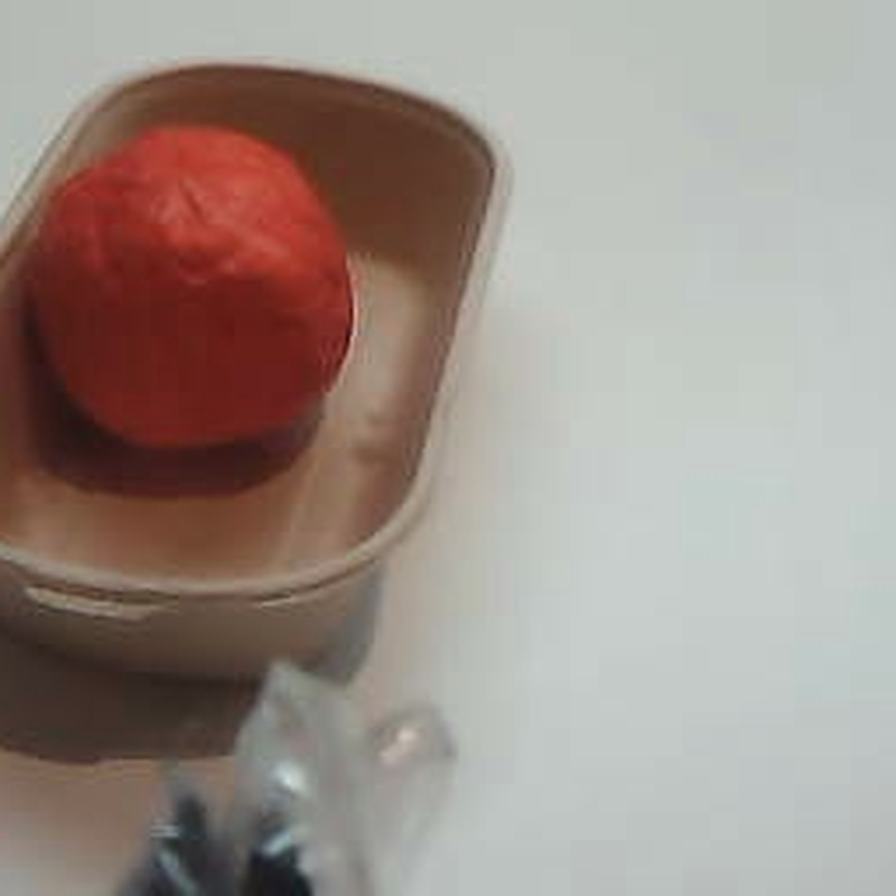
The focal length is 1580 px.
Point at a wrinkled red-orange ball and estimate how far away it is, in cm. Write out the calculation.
Position in the image: (187, 267)
Opposite edges: (163, 127), (216, 441)
Size in the image = sqrt((216 - 163)**2 + (441 - 127)**2) = 318 px
True size ~ 7.2 cm
Depth = focal length * true size / size in the image = 1580 * 7.2 / 318 = 35.8 cm
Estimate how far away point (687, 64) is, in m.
0.554
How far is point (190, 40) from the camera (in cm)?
54.6
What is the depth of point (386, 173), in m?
0.436
